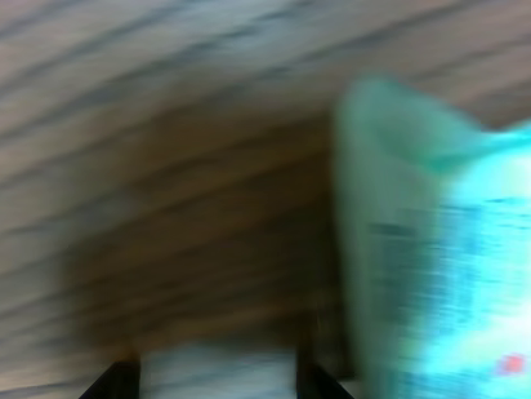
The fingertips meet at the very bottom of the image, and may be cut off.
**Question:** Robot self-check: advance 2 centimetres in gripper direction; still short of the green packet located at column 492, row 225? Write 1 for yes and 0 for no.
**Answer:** 0

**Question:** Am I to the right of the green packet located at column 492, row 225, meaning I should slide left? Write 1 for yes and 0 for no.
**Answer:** 0

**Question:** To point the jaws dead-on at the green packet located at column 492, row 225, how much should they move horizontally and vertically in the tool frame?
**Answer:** 5.5 centimetres to the right and 3.6 centimetres up

